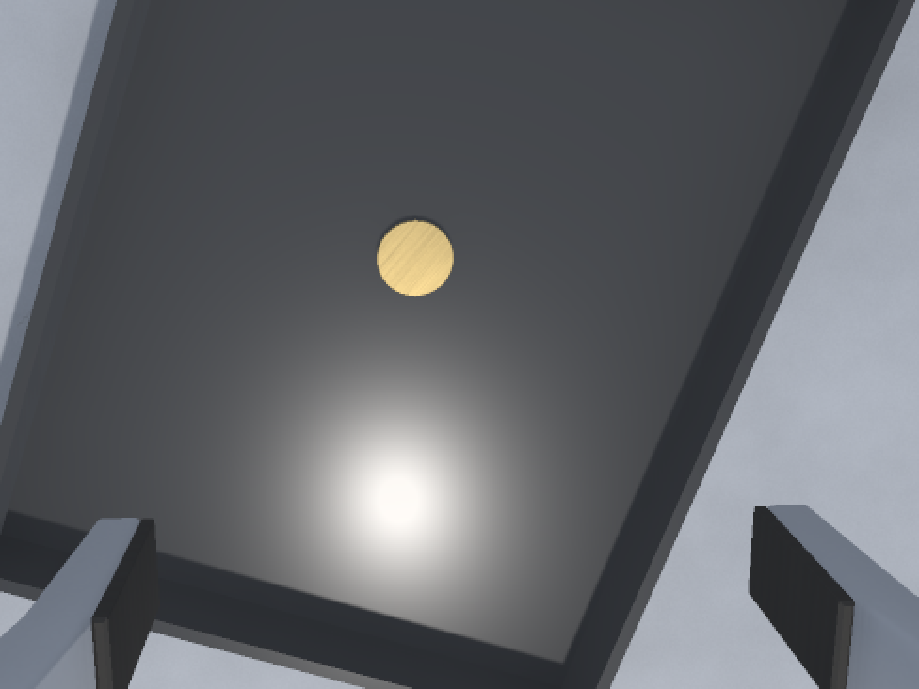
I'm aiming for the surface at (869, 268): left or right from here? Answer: Right
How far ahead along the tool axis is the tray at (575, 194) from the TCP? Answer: 0.165m
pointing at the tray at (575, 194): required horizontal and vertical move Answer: 0.049m right, 0.032m up
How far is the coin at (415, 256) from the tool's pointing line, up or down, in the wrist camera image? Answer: 0.014m up
